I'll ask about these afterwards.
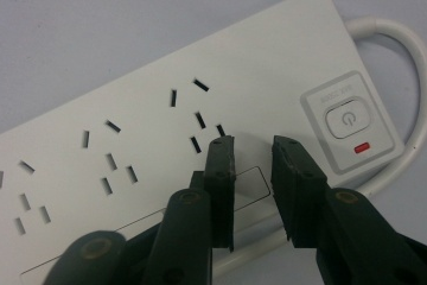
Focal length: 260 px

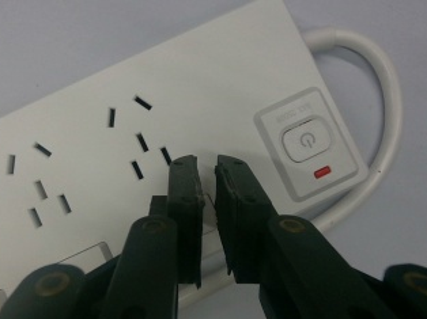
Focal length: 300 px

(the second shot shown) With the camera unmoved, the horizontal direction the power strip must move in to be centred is right.
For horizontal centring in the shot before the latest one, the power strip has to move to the right.
